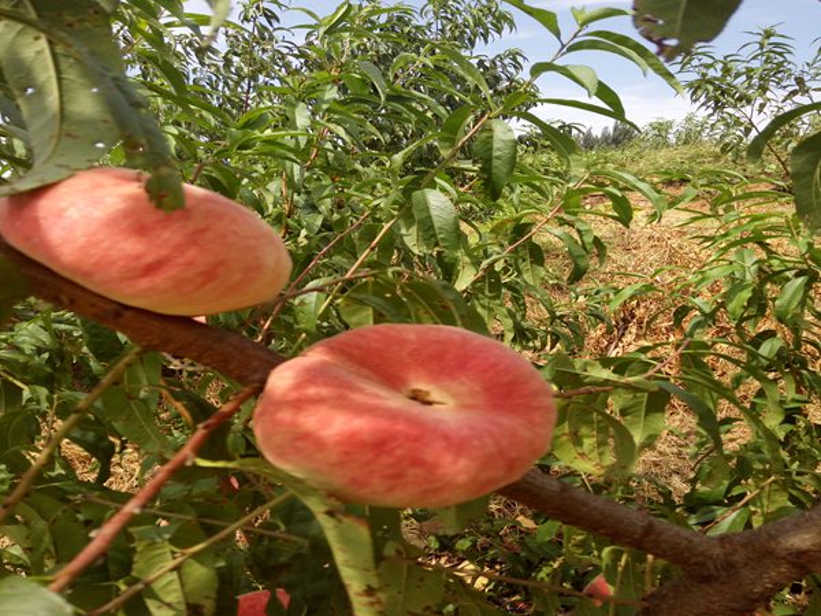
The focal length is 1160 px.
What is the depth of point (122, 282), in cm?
29.1
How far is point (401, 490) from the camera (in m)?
0.282
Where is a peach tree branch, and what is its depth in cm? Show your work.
Location: (148, 492)
Edge pixels: (52, 590), (255, 385)
Size in the image = √((255 - 52)² + (590 - 385)²) = 289 px
Real size ≈ 6.8 cm
Depth = focal length × real size / size in the image = 1160 × 6.8 / 289 = 27.3 cm
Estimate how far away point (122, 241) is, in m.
0.291
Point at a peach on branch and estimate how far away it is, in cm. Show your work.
Location: (407, 415)
Edge pixels: (253, 418), (554, 415)
Size in the image = √((554 - 253)² + (418 - 415)²) = 301 px
Real size ≈ 7.5 cm
Depth = focal length × real size / size in the image = 1160 × 7.5 / 301 = 28.9 cm
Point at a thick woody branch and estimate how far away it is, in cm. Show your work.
Location: (612, 520)
Edge pixels: (502, 488), (719, 564)
Size in the image = √((719 - 502)² + (564 - 488)²) = 230 px
Real size ≈ 6.9 cm
Depth = focal length × real size / size in the image = 1160 × 6.9 / 230 = 34.8 cm
